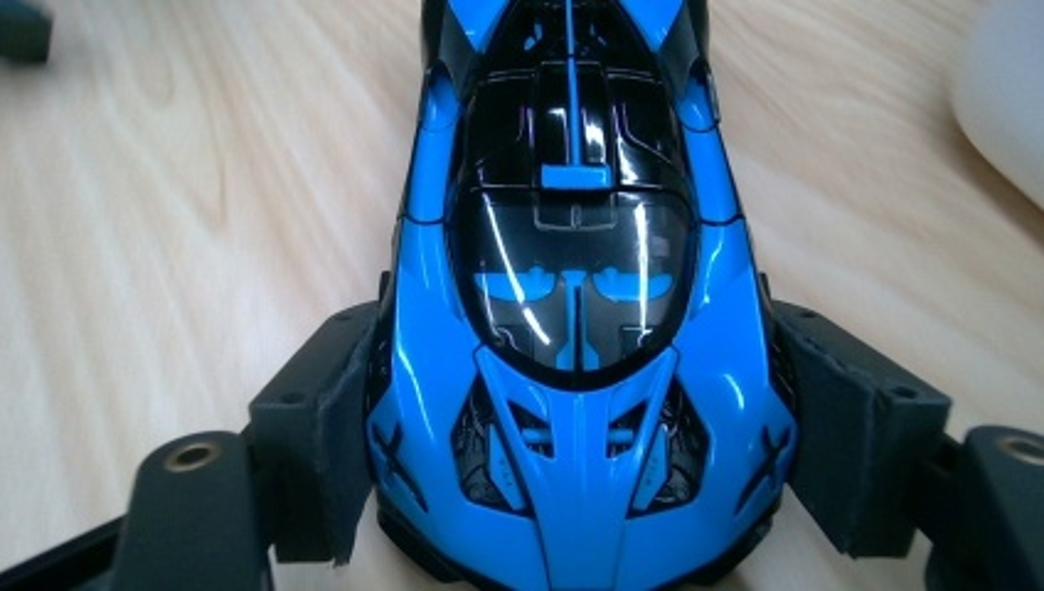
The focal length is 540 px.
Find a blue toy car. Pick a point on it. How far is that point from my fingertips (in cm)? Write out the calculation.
Where the fingertips would meet: at (563, 326), depth ≈ 11.2 cm
Blue toy car: at (582, 427), depth ≈ 6.7 cm
Ahead = object depth − fingertip depth = 6.7 − 11.2 = -4.5 cm
Right of the fingertips ≈ -0.1 cm
Down from the fingertips ≈ 1.0 cm
Distance = √(ahead² + right² + down²) = √((-4.5)² + (-0.1)² + 1.0²) = 4.6 cm
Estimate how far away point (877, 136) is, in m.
0.14
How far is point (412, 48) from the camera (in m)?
0.16
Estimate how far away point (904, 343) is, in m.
0.11
